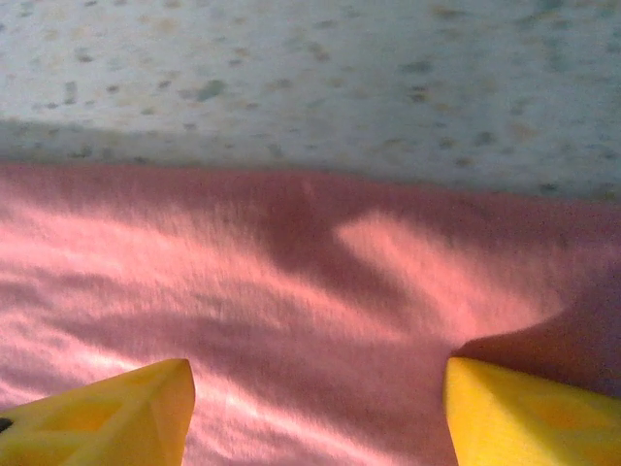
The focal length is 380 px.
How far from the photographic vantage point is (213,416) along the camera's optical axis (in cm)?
11.3

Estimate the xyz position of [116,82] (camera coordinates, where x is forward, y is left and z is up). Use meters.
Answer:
(0.090, 0.047, 0.037)

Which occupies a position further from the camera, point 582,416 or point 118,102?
point 118,102

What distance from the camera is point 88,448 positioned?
56mm

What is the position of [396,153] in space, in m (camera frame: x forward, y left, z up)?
(0.081, -0.018, 0.018)

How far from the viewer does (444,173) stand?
80 mm

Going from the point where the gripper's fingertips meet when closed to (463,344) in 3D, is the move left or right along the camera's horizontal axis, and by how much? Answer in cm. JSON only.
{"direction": "right", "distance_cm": 3.3}

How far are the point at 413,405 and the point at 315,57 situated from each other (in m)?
0.086

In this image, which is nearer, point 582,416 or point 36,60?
point 582,416

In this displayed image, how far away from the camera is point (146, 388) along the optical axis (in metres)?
0.075

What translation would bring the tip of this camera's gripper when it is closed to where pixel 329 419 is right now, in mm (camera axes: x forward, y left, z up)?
(9, -3, -15)

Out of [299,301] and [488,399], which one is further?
[299,301]

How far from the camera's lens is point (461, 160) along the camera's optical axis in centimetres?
7.9

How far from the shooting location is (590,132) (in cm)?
7.2

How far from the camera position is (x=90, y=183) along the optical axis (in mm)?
98

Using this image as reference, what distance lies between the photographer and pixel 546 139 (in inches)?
2.90

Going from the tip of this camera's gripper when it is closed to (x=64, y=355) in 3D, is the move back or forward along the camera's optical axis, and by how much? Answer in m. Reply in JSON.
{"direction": "forward", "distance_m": 0.030}

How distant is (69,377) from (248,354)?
2.79 inches

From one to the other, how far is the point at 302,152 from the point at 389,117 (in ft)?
0.067

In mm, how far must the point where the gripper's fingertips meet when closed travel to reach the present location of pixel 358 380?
11

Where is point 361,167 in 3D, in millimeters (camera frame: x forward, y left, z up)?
(84, -11, 15)

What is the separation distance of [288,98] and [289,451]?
9.8 cm

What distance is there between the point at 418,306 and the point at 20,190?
4.40 inches

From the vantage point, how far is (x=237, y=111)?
0.086m

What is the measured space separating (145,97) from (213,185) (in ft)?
0.088
